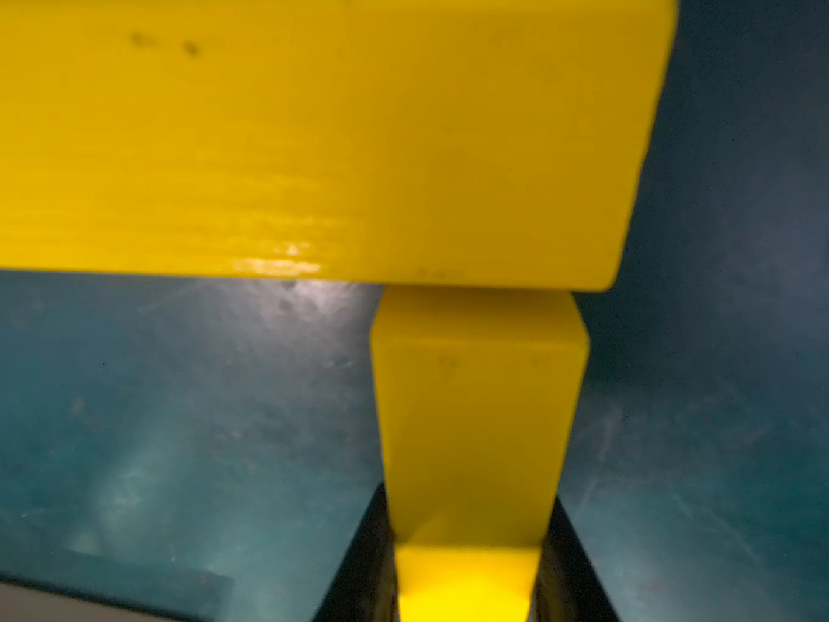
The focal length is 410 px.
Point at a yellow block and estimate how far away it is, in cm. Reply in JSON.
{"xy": [478, 358], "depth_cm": 5.8}
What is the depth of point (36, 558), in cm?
11.9
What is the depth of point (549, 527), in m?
0.078
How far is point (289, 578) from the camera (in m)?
0.118
